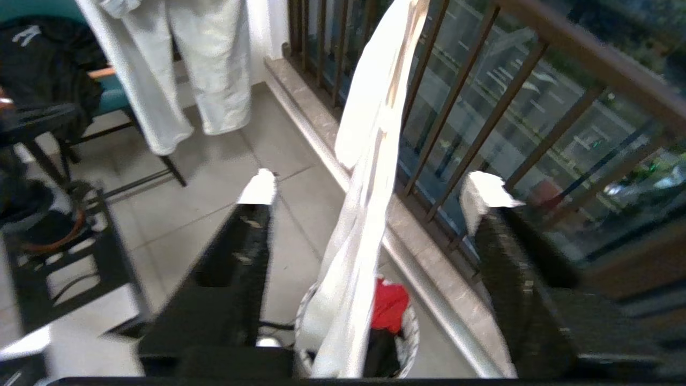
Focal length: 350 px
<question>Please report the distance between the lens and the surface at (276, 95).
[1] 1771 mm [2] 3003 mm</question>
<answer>[1] 1771 mm</answer>
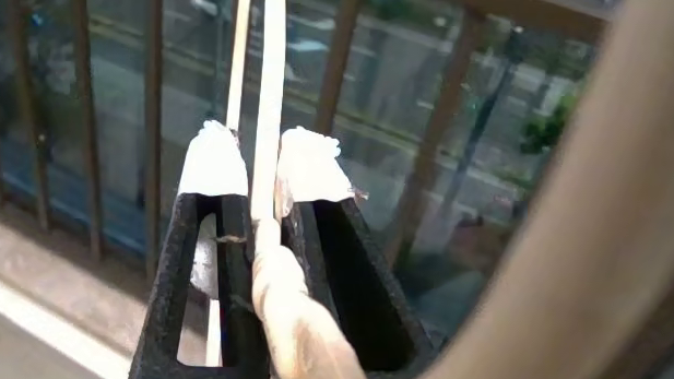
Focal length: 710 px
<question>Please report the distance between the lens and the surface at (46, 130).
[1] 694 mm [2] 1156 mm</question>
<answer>[2] 1156 mm</answer>
